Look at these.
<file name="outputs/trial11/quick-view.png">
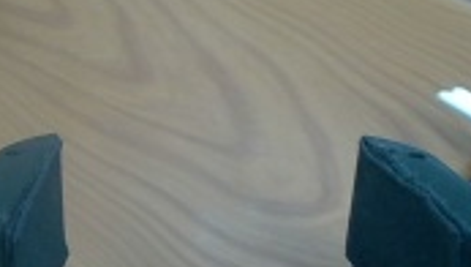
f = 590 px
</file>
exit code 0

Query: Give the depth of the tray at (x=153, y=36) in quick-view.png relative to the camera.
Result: 26.2cm
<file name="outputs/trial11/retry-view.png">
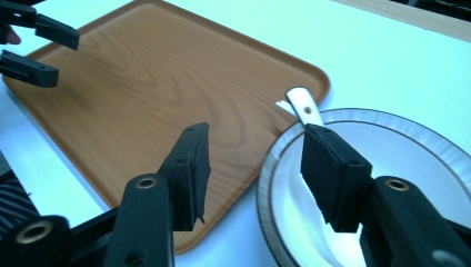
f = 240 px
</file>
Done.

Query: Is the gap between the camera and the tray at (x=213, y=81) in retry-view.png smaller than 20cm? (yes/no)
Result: no
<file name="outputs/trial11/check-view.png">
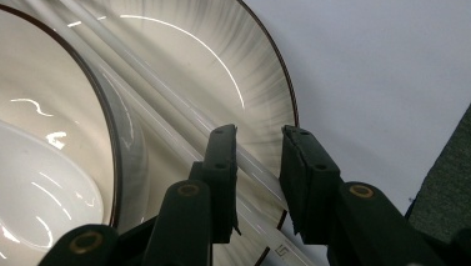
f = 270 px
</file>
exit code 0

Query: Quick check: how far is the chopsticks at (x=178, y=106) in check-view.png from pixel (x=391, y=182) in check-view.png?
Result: 11.9cm
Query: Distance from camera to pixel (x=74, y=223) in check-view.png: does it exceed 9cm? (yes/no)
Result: yes
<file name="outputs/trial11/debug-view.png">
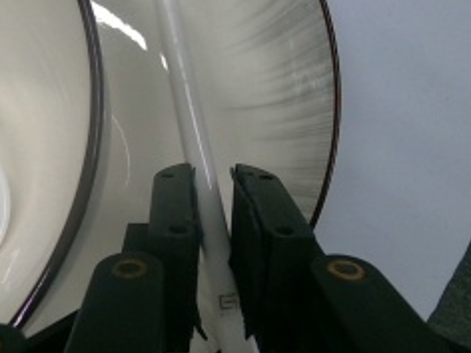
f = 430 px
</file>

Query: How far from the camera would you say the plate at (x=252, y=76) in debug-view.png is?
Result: 13.4cm
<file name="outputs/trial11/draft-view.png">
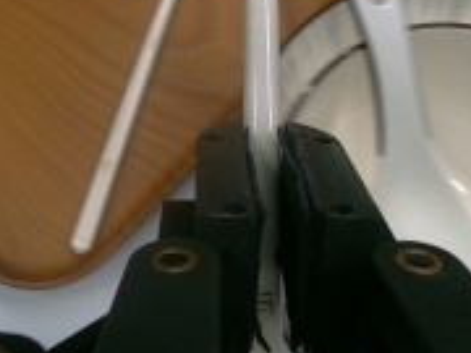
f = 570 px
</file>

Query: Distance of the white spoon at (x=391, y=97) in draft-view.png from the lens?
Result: 17.3cm
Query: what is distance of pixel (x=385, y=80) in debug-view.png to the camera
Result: 16.1cm
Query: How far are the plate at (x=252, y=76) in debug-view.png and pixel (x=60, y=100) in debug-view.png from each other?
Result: 5.7cm
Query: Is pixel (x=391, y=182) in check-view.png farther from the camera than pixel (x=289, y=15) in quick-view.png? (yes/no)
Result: no
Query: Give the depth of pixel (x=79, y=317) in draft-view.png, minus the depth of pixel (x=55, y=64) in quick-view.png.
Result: -3.9cm
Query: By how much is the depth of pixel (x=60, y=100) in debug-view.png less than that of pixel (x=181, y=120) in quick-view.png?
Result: 12.0cm
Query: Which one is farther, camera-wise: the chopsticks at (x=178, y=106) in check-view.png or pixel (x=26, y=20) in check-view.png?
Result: the chopsticks at (x=178, y=106) in check-view.png
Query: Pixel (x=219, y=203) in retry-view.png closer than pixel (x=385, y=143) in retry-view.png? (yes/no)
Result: no
